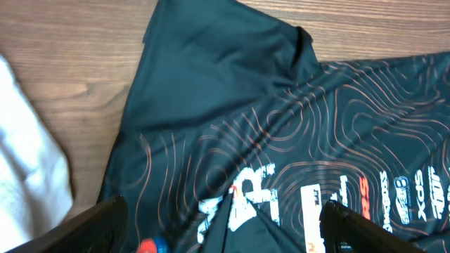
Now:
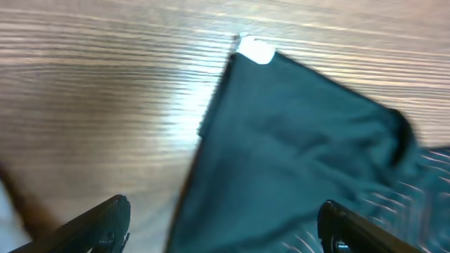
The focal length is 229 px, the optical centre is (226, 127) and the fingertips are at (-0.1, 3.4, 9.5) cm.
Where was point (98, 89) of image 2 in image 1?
[69, 9]
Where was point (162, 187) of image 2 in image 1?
[119, 78]
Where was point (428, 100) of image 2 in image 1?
[330, 24]
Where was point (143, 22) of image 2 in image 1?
out of view
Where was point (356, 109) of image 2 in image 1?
[263, 24]
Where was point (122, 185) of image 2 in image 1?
[89, 77]
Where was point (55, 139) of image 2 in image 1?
[42, 42]
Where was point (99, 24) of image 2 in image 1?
out of view
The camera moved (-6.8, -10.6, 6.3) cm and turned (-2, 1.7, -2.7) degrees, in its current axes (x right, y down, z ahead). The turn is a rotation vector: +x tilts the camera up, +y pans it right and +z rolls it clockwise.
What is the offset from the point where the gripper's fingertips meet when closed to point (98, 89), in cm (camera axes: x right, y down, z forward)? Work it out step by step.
In image 1: (69, 9)
Lens distortion: small
Corrected for the turn = (69, 9) rotated by (2, -1.7, 2.7) degrees = (62, -12)
Shift in y = -12 − 89 = -101 px
Pixels from centre = -12 − 127 = -139 px
Depth = (focal length × move down − pixels from centre × move ahead) / shift = (229 × (-10.6) − (-139) × 6.3) / (-101) = (-2427.4 − (-875.7)) / (-101) = -1551.7 / (-101) = 15.4 cm
Right of the camera = (x − centre x) × depth / focal length = (98 − 226) × 15.4 / 229 = -8.6 cm
Down from the camera = (y − centre y) × depth / focal length = (89 − 127) × 15.4 / 229 = -2.6 cm
From the fingertips = (right, down, depth) − fingertips = (-8.6, -2.6, 15.4) − (-0.1, 3.4, 9.5) = (-8.5, -6.0, 5.9) cm
Is that point where the fingertips would close? no
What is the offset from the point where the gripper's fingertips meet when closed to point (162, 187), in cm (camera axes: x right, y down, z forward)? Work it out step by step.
In image 1: (119, 78)
Lens distortion: small
Corrected for the turn = (119, 78) rotated by (2, -1.7, 2.7) degrees = (112, 64)
Shift in y = 64 − 187 = -123 px
Pixels from centre = 64 − 127 = -63 px
Depth = (focal length × move down − pixels from centre × move ahead) / shift = (229 × (-10.6) − (-63) × 6.3) / (-123) = (-2427.4 − (-396.9)) / (-123) = -2030.5 / (-123) = 16.5 cm
Right of the camera = (x − centre x) × depth / focal length = (162 − 226) × 16.5 / 229 = -4.6 cm
Down from the camera = (y − centre y) × depth / focal length = (187 − 127) × 16.5 / 229 = 4.3 cm
From the fingertips = (right, down, depth) − fingertips = (-4.6, 4.3, 16.5) − (-0.1, 3.4, 9.5) = (-4.5, 0.9, 7.0) cm
Is that point where the fingertips would close? no
